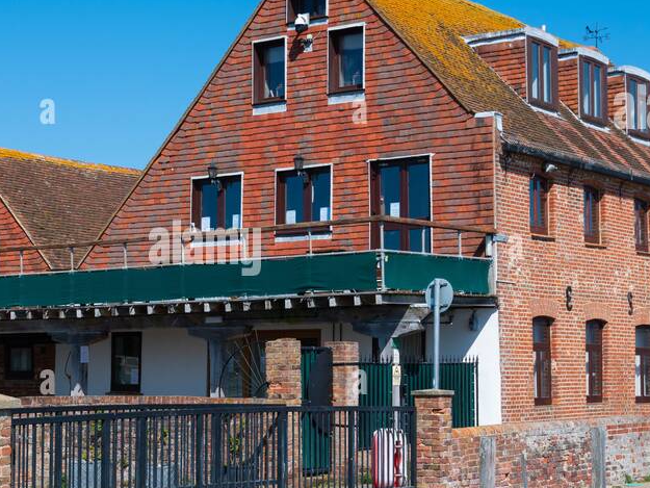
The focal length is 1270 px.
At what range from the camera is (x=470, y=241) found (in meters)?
23.9

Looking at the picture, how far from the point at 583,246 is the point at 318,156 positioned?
225 inches

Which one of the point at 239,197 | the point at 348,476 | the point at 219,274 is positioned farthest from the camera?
the point at 239,197

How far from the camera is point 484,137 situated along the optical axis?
24.0 metres

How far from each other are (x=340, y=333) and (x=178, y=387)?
4.38 m

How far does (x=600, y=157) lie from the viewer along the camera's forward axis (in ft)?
90.9

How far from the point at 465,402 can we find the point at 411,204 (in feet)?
13.9

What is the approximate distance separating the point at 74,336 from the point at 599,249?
1115 centimetres

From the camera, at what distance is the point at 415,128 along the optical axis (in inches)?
989

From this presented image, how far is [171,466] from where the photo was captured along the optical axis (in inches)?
540

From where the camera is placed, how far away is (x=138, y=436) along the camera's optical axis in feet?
40.7

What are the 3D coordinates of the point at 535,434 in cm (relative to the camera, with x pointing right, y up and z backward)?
(308, -280, -1895)

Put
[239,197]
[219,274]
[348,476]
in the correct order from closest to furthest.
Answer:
[348,476] < [219,274] < [239,197]

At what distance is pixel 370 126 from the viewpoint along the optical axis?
1015 inches

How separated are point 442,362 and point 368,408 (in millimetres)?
7353

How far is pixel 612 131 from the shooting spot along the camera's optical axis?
3070 cm

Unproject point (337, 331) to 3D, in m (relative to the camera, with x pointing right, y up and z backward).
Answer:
(0.23, -1.62, -23.60)

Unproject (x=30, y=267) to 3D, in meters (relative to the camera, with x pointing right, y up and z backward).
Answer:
(-7.51, -0.60, -31.94)

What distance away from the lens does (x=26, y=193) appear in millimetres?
34006

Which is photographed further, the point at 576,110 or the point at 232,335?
the point at 576,110

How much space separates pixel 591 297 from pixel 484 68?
17.6 feet

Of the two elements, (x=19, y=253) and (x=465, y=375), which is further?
(x=19, y=253)
